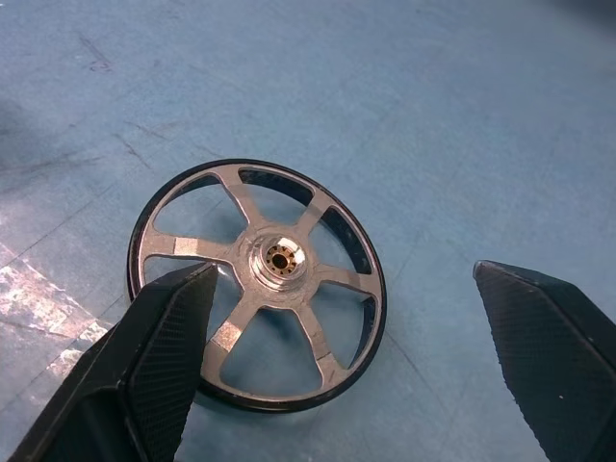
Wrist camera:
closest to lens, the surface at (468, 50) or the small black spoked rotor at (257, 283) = small black spoked rotor at (257, 283)
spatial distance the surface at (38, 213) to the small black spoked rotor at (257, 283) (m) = 0.092
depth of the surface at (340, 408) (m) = 0.128
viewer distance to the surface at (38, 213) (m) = 0.139
